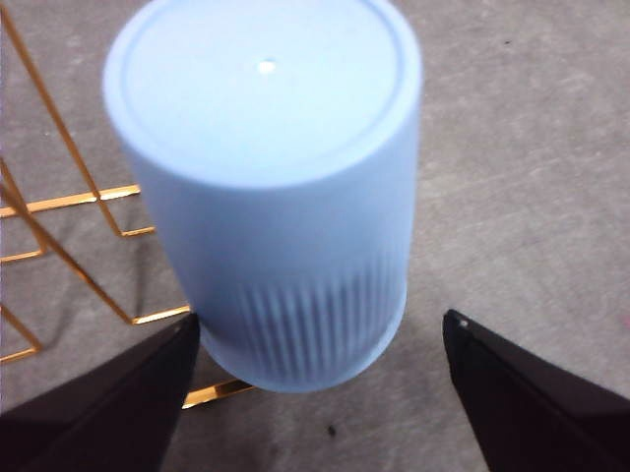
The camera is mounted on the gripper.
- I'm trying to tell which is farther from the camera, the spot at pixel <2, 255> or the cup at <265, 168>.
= spot at pixel <2, 255>
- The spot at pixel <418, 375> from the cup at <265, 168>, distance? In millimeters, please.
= 164
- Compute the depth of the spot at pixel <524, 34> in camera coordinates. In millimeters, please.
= 402
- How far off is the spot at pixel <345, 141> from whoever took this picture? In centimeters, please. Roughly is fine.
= 8
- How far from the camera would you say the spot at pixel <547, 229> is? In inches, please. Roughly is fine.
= 11
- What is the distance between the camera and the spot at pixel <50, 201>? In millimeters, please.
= 257
